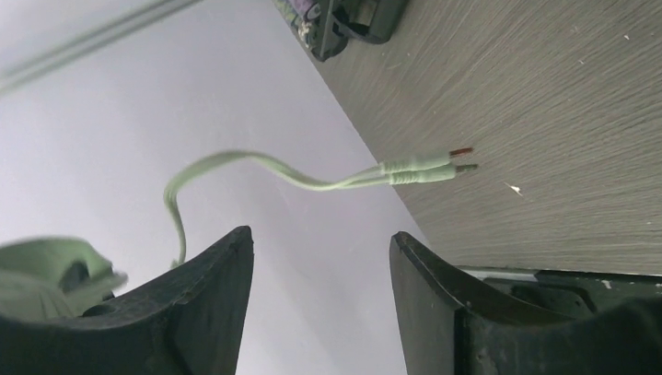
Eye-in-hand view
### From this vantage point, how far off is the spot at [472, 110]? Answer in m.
It's about 0.406 m away.

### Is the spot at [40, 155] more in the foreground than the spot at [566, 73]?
no

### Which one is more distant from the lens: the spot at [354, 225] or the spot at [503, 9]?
The spot at [354, 225] lies farther out.

